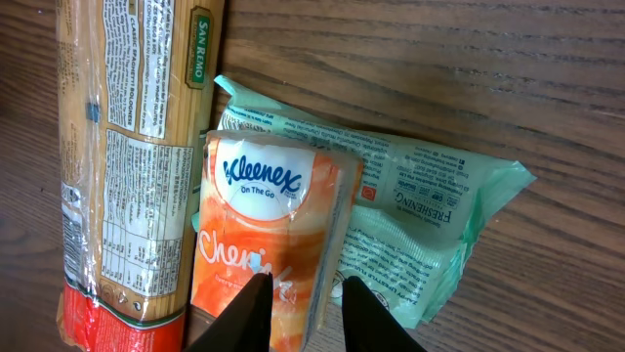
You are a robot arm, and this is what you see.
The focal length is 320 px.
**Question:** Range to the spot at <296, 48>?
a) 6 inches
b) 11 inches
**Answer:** a) 6 inches

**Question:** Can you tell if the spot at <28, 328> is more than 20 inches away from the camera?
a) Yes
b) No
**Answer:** b) No

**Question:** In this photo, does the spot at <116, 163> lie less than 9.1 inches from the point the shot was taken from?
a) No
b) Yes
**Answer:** b) Yes

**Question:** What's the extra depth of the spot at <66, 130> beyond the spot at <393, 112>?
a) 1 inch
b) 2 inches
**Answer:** a) 1 inch

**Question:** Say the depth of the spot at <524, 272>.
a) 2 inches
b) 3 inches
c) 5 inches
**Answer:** c) 5 inches

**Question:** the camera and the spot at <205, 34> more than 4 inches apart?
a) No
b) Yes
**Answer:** b) Yes

